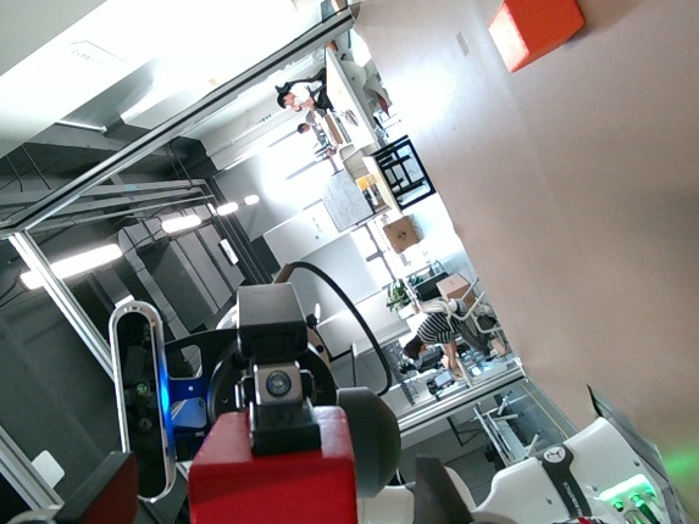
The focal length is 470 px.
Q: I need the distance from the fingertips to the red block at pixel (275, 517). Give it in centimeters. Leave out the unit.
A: 4
